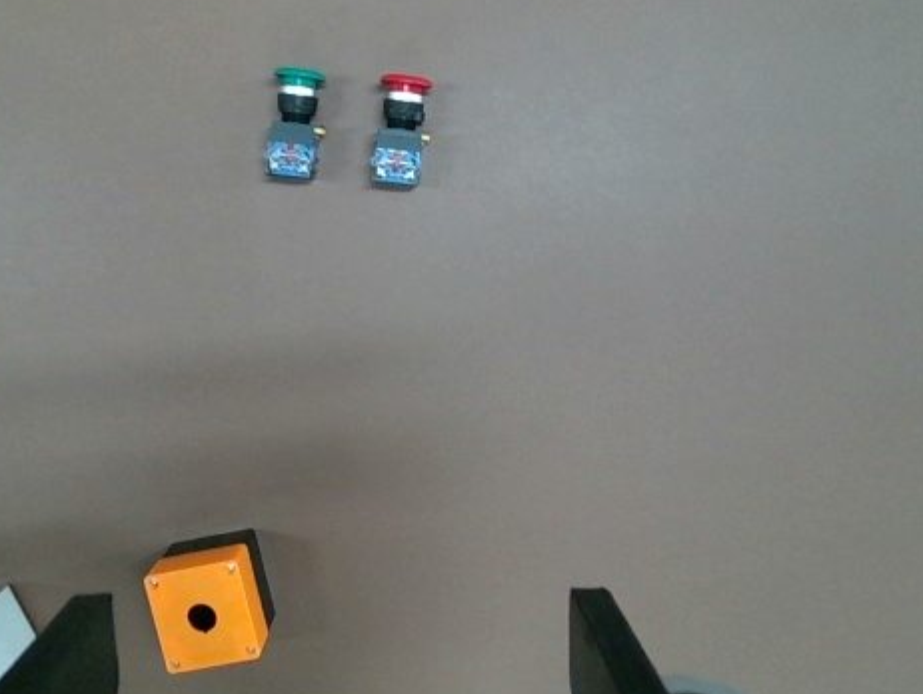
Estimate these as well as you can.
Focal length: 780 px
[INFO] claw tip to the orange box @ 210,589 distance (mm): 445
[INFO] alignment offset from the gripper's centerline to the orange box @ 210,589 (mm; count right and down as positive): [-121, 182]
